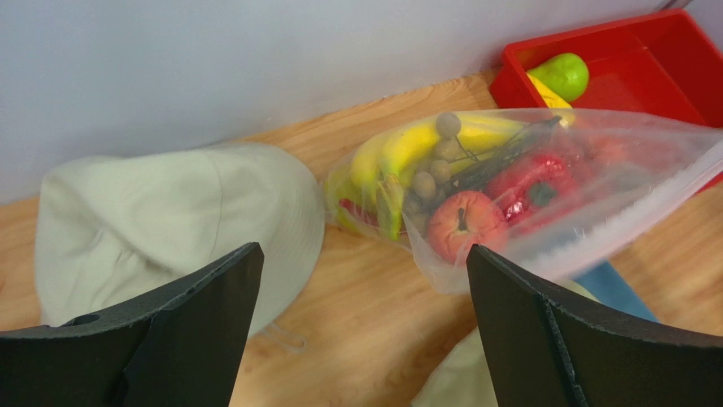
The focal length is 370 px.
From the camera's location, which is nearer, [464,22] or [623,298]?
[623,298]

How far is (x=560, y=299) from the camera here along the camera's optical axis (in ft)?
0.30

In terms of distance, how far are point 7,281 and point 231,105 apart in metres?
0.27

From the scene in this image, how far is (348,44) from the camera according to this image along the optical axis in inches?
15.46

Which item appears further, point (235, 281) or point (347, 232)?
point (347, 232)

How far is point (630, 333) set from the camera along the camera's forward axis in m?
0.07

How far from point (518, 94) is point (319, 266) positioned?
1.198ft

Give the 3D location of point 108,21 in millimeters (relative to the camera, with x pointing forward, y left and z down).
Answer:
(255, 182, -131)

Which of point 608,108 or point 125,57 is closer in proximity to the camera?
point 125,57

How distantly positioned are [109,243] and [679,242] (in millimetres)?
731

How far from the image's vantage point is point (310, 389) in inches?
14.64

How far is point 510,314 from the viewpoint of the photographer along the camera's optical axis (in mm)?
105

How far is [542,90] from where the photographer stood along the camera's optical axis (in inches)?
21.15

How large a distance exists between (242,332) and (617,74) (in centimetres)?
78.6

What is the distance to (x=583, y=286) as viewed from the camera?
0.36m

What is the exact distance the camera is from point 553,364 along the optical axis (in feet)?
0.26

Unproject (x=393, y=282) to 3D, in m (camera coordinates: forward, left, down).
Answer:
(0.432, -0.032, 0.088)

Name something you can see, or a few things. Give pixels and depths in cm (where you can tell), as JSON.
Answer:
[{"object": "red pepper", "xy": [534, 182]}, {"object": "apple", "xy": [465, 225]}, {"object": "beige hat", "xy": [170, 212], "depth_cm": 30.0}]
